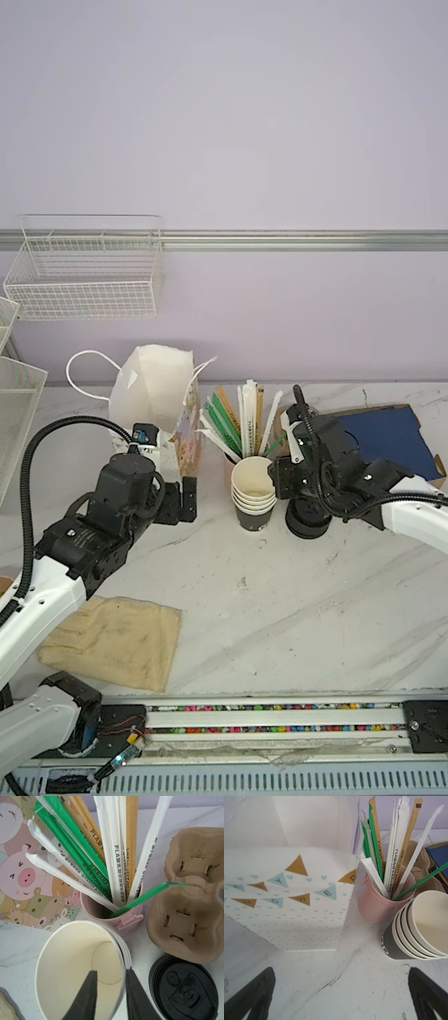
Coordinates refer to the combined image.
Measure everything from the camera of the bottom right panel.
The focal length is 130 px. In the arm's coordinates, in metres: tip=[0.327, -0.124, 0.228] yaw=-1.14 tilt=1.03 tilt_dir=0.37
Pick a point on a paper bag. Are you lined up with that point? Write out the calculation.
Paper bag: at (280, 895)
Where the gripper would land if it went straight down: (334, 984)
Offset right in the image: about -0.048 m
Offset up in the image: about 0.045 m
Image right, in the arm's axes = (cos(yaw), sin(yaw)) = (cos(-1.14), sin(-1.14)) = (0.418, -0.909)
Image up, in the arm's axes = (-sin(yaw), cos(yaw)) = (0.909, 0.418)
Move = offset right * image right + offset up * image up = -0.048 * (0.418, -0.909) + 0.045 * (0.909, 0.418) = (0.021, 0.062) m
Target = tip + move = (0.327, -0.124) + (0.021, 0.062) = (0.348, -0.062) m
Length of the move = sqrt(0.021^2 + 0.062^2) = 0.065 m
Lined up (within 0.02 m)? 0.065 >= 0.02, so no
